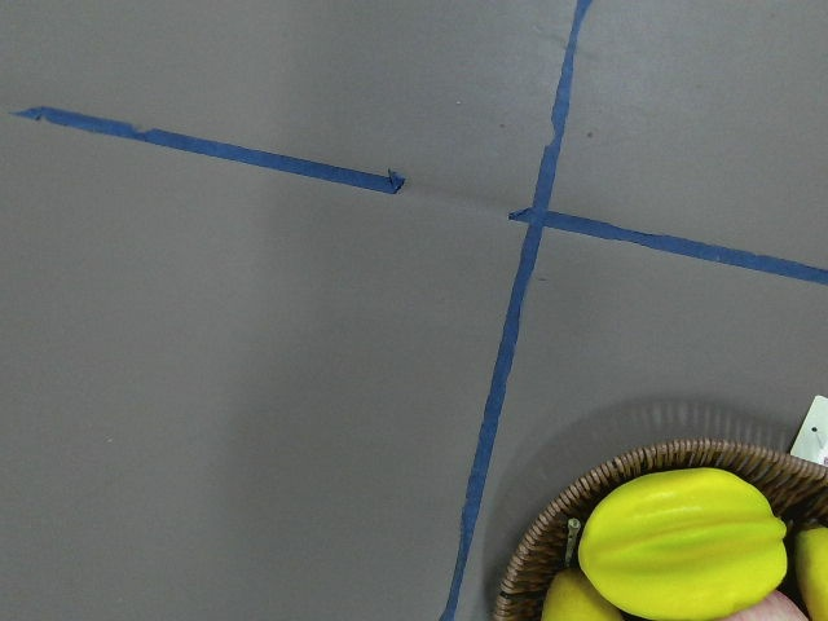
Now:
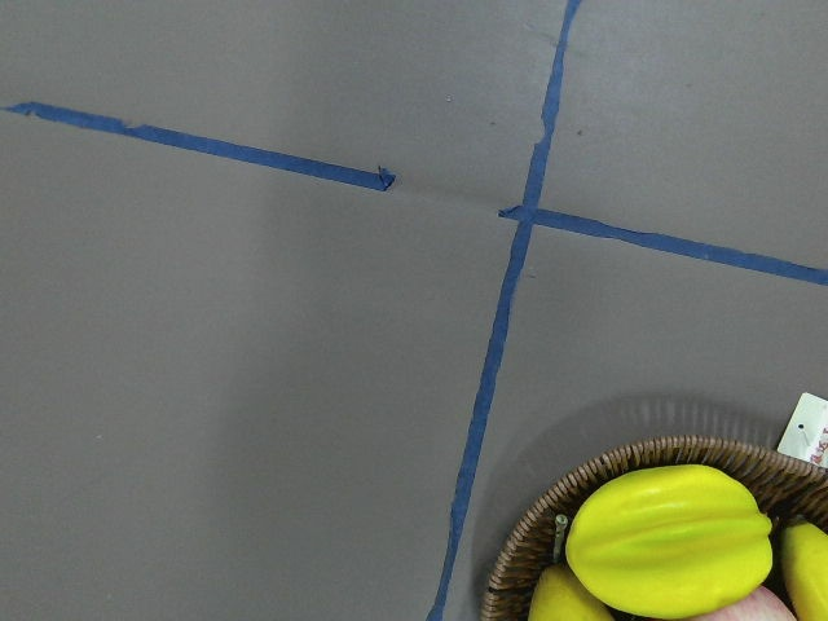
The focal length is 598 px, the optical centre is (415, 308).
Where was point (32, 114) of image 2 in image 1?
[43, 119]
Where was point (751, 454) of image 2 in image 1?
[764, 458]
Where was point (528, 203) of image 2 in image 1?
[538, 206]
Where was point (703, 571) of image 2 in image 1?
[717, 575]
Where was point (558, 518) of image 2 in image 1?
[570, 521]
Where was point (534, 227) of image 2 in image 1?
[545, 229]
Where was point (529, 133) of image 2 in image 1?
[539, 136]
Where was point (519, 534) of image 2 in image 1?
[531, 538]
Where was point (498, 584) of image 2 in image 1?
[511, 588]
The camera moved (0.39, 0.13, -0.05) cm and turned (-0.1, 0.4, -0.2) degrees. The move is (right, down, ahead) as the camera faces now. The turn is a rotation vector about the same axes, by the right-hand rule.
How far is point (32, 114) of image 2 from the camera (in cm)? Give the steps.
In image 1: (43, 119)
Lens distortion: small
With the camera's turn undone = (43, 119) rotated by (0.1, -0.4, 0.2) degrees = (38, 116)
Parallax in x = 38 - 32 = 6 px, too small to triangulate
Depth ≈ 39.2 cm
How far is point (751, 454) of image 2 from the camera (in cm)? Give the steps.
In image 1: (764, 458)
Lens distortion: small
With the camera's turn undone = (764, 458) rotated by (0.1, -0.4, 0.2) degrees = (758, 457)
Parallax in x = 758 - 751 = 7 px, too small to triangulate
Depth ≈ 31.3 cm
